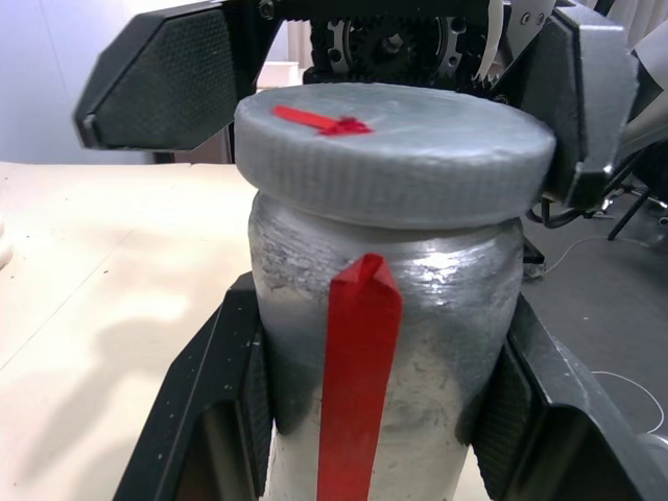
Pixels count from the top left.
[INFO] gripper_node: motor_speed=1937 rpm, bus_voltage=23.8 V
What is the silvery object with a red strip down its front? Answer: A jar with a lid
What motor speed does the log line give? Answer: The log line gives a motor speed of 1937 rpm.
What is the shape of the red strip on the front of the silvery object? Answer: Long and narrow
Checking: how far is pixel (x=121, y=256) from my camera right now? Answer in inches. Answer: Around 17.5 inches
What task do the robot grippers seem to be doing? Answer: Turning a jar's lid
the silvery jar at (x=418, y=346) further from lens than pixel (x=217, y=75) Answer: No
